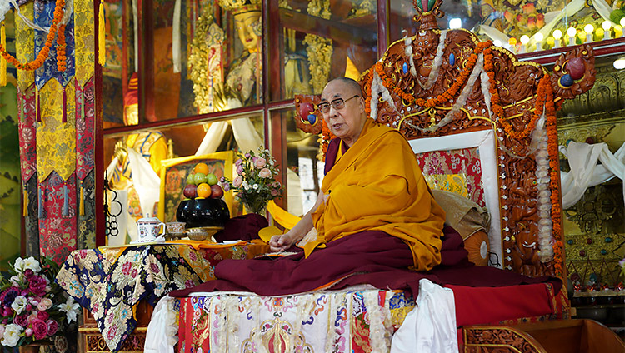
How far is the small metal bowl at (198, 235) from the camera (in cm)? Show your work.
Edge pixels: (186, 233), (207, 237)
Actual span ≈ 12.4 cm
Apparent span = √((207 − 186)² + (237 − 233)²) = 21 px
Focal length ≈ 690 px
Distance = focal length × actual span / apparent span = 690 × 12.4 / 21 = 407.4 cm
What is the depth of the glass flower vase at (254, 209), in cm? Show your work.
Edge pixels: (243, 204), (267, 204)
Actual span ≈ 16.3 cm
Apparent span = 267 − 243 = 24 px
Distance = focal length × actual span / apparent span = 690 × 16.3 / 24 = 468.6 cm
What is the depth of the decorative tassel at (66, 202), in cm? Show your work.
Edge pixels: (66, 185), (65, 216)
Actual span ≈ 20.6 cm
Apparent span = √((66 − 65)² + (216 − 185)²) = 31 px
Distance = focal length × actual span / apparent span = 690 × 20.6 / 31 = 458.5 cm
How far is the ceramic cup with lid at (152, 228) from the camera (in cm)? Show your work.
Edge pixels: (137, 229), (165, 229)
Actual span ≈ 15.6 cm
Apparent span = 165 − 137 = 28 px
Distance = focal length × actual span / apparent span = 690 × 15.6 / 28 = 384.4 cm
